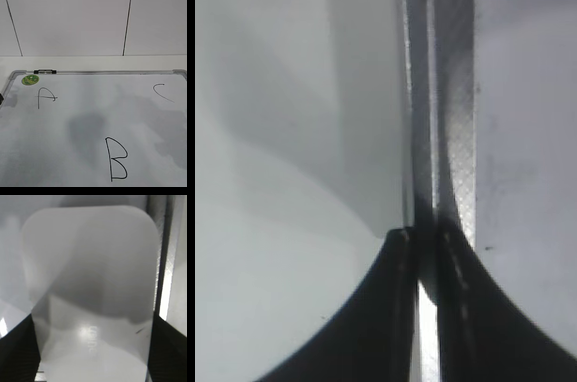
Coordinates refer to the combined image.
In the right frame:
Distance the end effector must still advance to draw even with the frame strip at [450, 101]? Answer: 0.5 inches
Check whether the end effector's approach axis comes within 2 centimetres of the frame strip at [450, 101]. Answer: no
